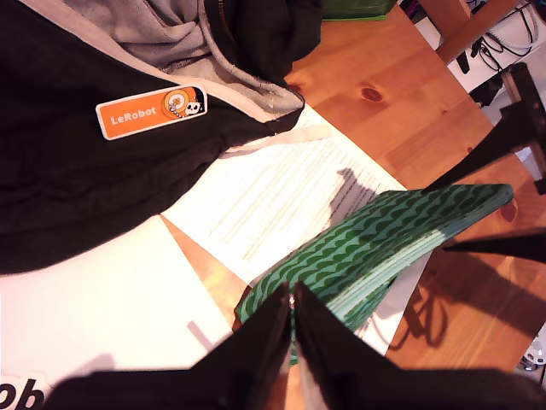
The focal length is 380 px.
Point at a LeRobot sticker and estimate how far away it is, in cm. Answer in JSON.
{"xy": [133, 114], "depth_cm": 34.6}
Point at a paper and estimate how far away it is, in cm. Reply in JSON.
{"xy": [262, 201], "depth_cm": 38.3}
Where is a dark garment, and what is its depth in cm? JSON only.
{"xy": [77, 188], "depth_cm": 31.1}
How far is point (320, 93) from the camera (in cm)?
45.8
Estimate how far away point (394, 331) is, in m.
0.39
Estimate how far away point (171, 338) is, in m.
0.31
